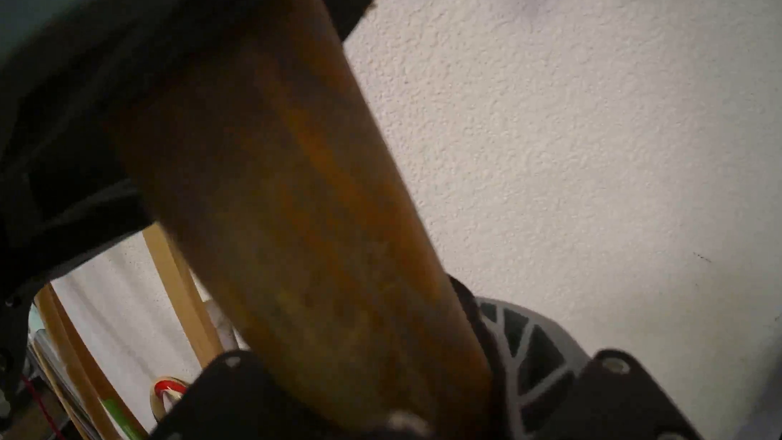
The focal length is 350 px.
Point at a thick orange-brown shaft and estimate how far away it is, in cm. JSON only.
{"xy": [256, 151], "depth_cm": 5.2}
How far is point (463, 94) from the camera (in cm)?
22.7
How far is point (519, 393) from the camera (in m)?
0.074
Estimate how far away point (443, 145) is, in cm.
24.4
